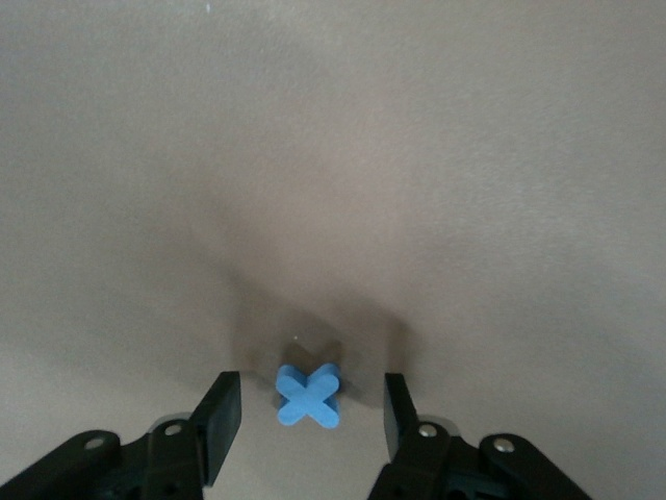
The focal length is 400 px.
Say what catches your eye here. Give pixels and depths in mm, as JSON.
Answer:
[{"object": "small blue x-shaped letter", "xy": [309, 396], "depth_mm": 150}]

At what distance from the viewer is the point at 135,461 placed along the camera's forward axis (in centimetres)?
10.7

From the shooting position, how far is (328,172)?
0.448 ft

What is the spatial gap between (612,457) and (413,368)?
3.64 inches

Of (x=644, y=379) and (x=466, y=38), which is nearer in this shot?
(x=466, y=38)

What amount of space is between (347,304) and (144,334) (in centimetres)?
7.9

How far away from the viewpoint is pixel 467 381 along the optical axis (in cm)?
15.6

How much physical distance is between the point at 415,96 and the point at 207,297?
0.333 feet

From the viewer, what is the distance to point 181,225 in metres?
0.14

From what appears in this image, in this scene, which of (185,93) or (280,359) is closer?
(185,93)

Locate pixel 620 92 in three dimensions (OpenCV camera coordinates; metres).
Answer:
(0.090, -0.051, 0.127)

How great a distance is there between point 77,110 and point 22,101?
0.02 meters

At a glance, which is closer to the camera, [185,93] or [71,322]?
[185,93]

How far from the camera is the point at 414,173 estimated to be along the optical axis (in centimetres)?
13.6

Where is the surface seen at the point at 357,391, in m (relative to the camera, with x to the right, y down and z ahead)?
(0.008, 0.054, 0.159)

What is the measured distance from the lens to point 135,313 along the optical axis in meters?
0.15

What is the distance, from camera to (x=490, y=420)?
161mm

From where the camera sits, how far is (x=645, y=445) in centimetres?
16.2
